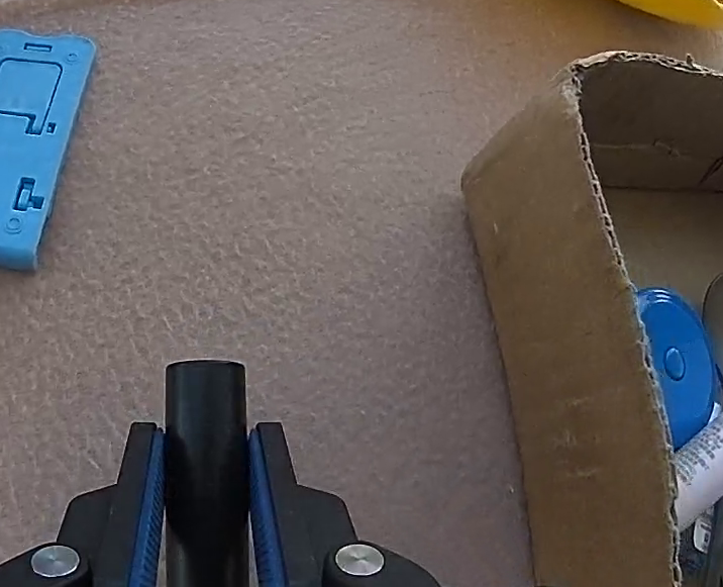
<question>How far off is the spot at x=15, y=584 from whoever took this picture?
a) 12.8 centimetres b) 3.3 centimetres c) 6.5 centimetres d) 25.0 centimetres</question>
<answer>c) 6.5 centimetres</answer>
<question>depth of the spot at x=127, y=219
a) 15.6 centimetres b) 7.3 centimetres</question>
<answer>a) 15.6 centimetres</answer>
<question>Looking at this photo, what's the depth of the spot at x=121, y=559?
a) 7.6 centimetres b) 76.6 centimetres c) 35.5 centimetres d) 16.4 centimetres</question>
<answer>a) 7.6 centimetres</answer>
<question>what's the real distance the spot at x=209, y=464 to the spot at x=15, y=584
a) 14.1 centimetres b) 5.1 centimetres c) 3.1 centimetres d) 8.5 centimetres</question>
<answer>b) 5.1 centimetres</answer>
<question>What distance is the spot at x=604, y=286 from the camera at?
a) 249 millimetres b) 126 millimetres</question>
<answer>b) 126 millimetres</answer>
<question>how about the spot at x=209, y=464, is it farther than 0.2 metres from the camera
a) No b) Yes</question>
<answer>a) No</answer>
